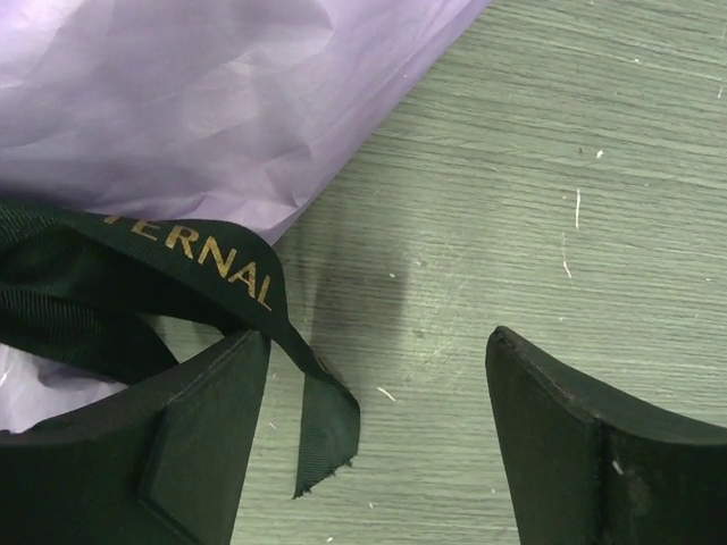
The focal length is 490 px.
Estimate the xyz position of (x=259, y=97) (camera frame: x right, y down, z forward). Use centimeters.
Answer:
(-2.5, -4.2, 12.0)

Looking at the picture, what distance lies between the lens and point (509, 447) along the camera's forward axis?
122 millimetres

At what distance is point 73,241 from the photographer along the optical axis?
0.122m

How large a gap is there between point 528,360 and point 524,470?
25mm

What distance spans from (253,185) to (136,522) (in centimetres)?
9.0

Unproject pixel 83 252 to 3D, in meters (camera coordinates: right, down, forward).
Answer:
(-0.069, -0.005, 0.123)

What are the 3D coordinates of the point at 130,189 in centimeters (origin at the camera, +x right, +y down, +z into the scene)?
(-6.2, -2.2, 13.3)

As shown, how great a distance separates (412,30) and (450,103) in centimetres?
7.3

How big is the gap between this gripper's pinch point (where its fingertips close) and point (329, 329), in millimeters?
54

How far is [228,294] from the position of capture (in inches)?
5.21

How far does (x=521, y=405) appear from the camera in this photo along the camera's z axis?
0.365 ft

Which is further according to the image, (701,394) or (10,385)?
(701,394)

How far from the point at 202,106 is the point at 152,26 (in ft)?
0.069

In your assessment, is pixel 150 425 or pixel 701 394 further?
pixel 701 394

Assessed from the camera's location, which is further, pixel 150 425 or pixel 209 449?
pixel 209 449

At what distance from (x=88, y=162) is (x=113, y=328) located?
48 mm

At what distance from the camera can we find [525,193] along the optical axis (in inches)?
7.99

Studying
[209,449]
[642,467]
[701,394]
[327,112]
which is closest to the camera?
[642,467]

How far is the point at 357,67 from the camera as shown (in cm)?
12.1

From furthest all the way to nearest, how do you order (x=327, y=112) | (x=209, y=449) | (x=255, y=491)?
(x=255, y=491) > (x=327, y=112) > (x=209, y=449)

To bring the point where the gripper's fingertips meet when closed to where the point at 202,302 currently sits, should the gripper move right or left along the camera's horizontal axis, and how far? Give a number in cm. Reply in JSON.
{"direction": "left", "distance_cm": 4.9}

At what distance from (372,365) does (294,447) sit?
0.048 m

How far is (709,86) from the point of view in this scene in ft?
0.677

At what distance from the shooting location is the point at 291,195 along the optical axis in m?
0.139

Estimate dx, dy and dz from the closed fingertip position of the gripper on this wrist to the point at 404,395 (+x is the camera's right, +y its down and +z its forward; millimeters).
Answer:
(15, 33, 59)

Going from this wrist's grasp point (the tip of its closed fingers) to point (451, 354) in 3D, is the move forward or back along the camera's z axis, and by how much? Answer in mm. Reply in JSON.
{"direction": "forward", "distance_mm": 59}

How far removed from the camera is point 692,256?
0.216m
